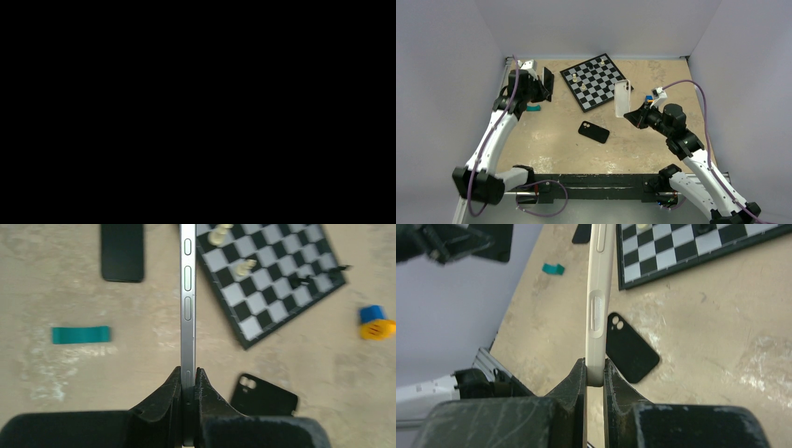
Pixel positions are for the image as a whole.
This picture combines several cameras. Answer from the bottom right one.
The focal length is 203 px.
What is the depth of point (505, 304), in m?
0.79
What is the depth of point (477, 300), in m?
0.71
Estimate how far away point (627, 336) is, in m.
0.41
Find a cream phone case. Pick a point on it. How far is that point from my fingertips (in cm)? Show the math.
Where the fingertips would meet: at (595, 374), depth: about 14.8 cm
Cream phone case: at (599, 294), depth: about 10.8 cm
Ahead = object depth - fingertip depth = 10.8 - 14.8 = -4.0 cm
Right of the fingertips: about 0.3 cm
Down from the fingertips: about -5.0 cm
Distance = sqrt(ahead^2 + right^2 + down^2) = sqrt((-4.0)^2 + 0.3^2 + (-5.0)^2) = 6.4 cm
